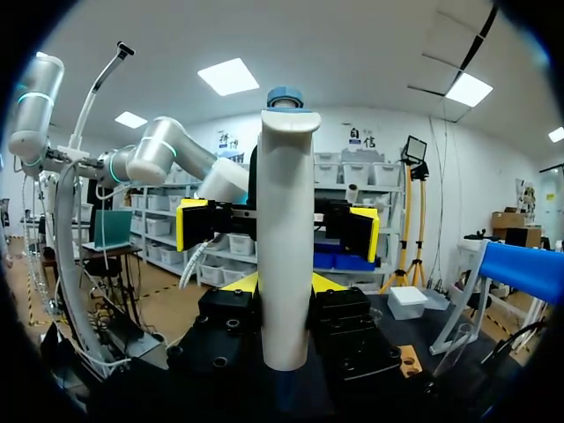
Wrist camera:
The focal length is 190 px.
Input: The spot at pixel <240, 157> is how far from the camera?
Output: 267.1 cm or so.
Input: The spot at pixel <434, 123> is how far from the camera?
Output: 193.6 cm or so.
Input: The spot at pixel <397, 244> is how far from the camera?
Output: 196.3 cm or so.
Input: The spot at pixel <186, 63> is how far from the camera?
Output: 143.4 cm or so.
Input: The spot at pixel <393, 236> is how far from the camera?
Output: 198.7 cm or so.
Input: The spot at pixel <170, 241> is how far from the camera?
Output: 234.9 cm or so.
